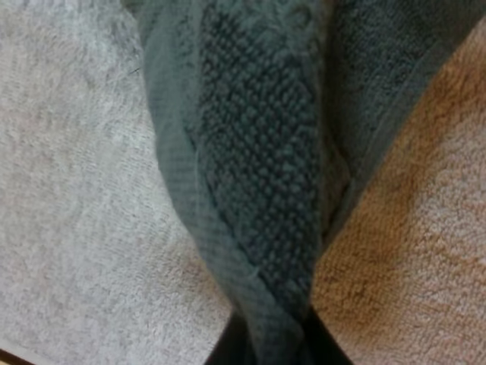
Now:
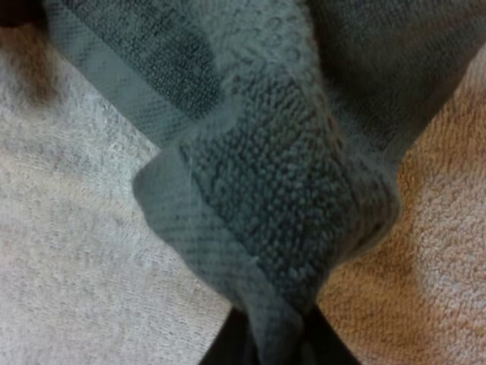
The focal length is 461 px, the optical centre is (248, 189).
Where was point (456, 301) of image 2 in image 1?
[437, 226]
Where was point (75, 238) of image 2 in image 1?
[37, 95]
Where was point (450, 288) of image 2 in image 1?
[434, 212]
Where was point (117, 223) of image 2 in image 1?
[88, 85]
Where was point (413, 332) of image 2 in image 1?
[386, 251]
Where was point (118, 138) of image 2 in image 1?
out of view
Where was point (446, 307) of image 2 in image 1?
[426, 231]
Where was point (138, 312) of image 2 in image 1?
[100, 189]
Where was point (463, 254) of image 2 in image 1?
[456, 179]
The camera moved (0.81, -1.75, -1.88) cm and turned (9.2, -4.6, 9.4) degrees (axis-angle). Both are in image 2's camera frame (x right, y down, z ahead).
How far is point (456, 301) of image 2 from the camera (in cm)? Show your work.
Same point in image 1: (437, 226)
Lens distortion: small
With the camera's turn undone = (437, 226) rotated by (-9.2, 4.6, -9.4) degrees = (496, 268)
Shift in x = 496 − 456 = 40 px
Pixels from centre = 496 − 248 = 248 px
Depth = (focal length × move right − pixels from centre × move ahead) ÷ shift = (461 × 0.81 − 248 × (-1.88)) ÷ 40 = (373.41 − (-466.24)) ÷ 40 = 839.65 ÷ 40 = 21.0 cm
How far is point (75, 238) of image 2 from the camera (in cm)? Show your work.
Same point in image 1: (37, 95)
Lens distortion: small
With the camera's turn undone = (37, 95) rotated by (-9.2, 4.6, -9.4) degrees = (77, 203)
Shift in y = 203 − 238 = -35 px
Pixels from centre = 203 − 189 = 14 px
Depth = (focal length × move down − pixels from centre × move ahead) ÷ shift = (461 × (-1.75) − 14 × (-1.88)) ÷ (-35) = (-806.75 − (-26.32)) ÷ (-35) = -780.43 ÷ (-35) = 22.3 cm
